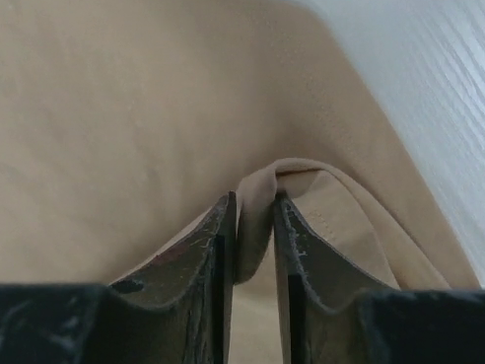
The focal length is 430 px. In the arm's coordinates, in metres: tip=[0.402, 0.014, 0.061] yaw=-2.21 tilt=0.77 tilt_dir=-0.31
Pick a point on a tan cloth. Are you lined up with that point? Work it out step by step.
Tan cloth: pixel (46, 84)
Going straight down, the gripper lands at: (282, 181)
Gap right in the image: about -0.123 m
Gap up in the image: about 0.040 m
Image right, in the arm's axes = (cos(yaw), sin(yaw)) = (cos(-2.21), sin(-2.21)) = (-0.597, -0.803)
Image up, in the arm's axes = (-sin(yaw), cos(yaw)) = (0.803, -0.597)
Move = gap right * image right + gap up * image up = -0.123 * (-0.597, -0.803) + 0.040 * (0.803, -0.597) = (0.106, 0.075) m
Target = tip + move = (0.402, 0.014) + (0.106, 0.075) = (0.508, 0.089) m
Distance to move = sqrt(0.106^2 + 0.075^2) = 0.130 m
Lined up (within 0.02 m)? 0.130 >= 0.02, so no
